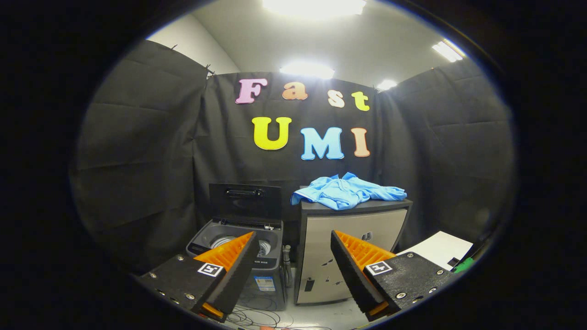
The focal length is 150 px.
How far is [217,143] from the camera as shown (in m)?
1.05

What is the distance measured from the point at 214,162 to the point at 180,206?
0.48 meters

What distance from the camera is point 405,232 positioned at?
0.88m

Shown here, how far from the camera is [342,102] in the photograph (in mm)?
1265

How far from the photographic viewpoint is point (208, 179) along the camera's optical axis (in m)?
1.04

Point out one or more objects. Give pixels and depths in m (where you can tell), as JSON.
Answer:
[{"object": "top-loading washing machine", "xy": [264, 248]}, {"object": "small grey cabinet", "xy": [320, 244], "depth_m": 0.377}, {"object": "white sheet", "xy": [442, 247]}, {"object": "crumpled blue garment", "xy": [346, 191], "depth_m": 0.510}]

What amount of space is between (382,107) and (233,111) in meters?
1.47

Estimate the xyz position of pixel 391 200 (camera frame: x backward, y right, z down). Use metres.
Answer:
(-0.426, 0.321, 0.111)

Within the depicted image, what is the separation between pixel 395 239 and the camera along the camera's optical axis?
1.315 feet

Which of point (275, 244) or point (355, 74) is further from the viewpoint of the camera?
point (355, 74)

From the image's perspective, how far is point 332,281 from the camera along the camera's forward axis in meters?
0.39

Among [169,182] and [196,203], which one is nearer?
[169,182]

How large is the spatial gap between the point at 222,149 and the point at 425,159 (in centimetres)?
159.1

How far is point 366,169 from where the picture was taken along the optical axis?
4.128 feet

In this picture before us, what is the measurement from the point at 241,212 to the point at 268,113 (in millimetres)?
939

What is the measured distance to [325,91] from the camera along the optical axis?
49.01 inches

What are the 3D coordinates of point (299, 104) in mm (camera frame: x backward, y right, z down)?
(-1217, 23, -680)

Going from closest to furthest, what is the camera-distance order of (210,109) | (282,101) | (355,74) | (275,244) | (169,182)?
(275,244)
(169,182)
(210,109)
(282,101)
(355,74)
